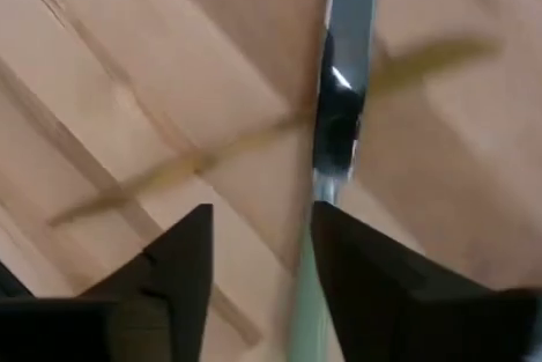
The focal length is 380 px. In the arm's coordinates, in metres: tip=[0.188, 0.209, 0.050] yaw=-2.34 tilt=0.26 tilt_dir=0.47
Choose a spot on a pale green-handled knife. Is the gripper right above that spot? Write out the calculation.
Pale green-handled knife: pixel (349, 19)
Where the gripper would land: (287, 160)
Offset right in the image ≈ 0.023 m
Offset up in the image ≈ 0.058 m
Image right, in the arm's axes = (cos(yaw), sin(yaw)) = (cos(-2.34), sin(-2.34)) = (-0.696, -0.718)
Image up, in the arm's axes = (-sin(yaw), cos(yaw)) = (0.718, -0.696)
Move = offset right · image right + offset up · image up = 0.023 · (-0.696, -0.718) + 0.058 · (0.718, -0.696) = (0.026, -0.057) m
Goal = tip + move = (0.188, 0.209) + (0.026, -0.057) = (0.214, 0.152) m
Distance to move = √(0.026² + (-0.057)²) = 0.063 m
Lined up (within 0.02 m)? 0.063 ≥ 0.02, so no
